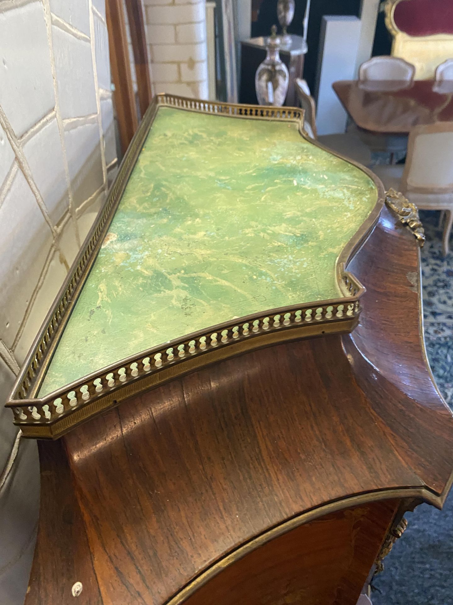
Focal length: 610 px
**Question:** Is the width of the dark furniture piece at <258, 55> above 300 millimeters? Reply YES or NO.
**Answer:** YES

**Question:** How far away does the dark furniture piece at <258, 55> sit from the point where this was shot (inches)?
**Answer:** 185.7

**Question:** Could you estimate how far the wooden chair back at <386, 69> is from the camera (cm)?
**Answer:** 475.2

